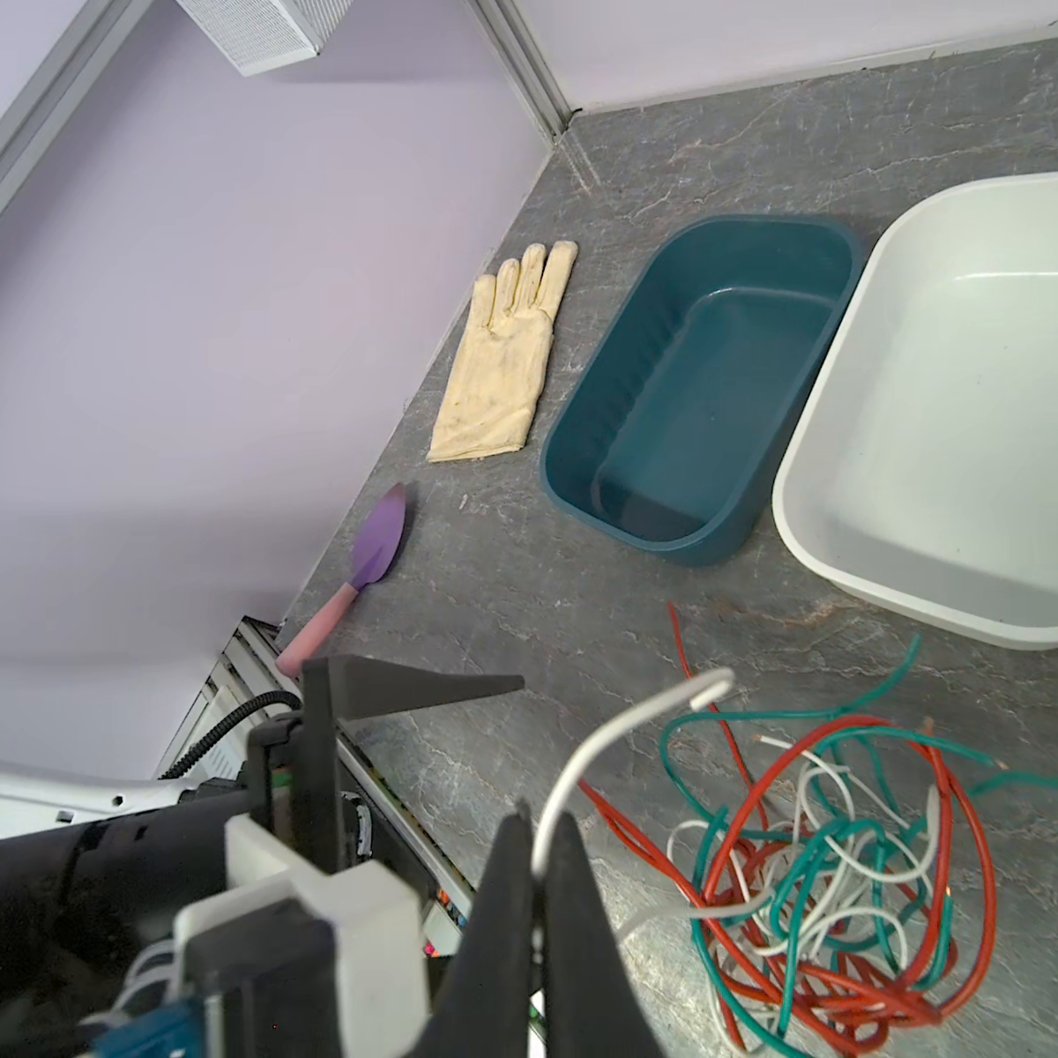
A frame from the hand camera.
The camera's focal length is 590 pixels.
If the robot picked up the blue tub at (668, 438), would it need to carry it left or right to reach the white tub at (997, 457)?
right
What horizontal direction, left or right, takes the white tub at (997, 457) to the glove in this picture?
left
Does sliding the white tub at (997, 457) across to the glove bring it closer to the camera or take it farther from the camera?
farther
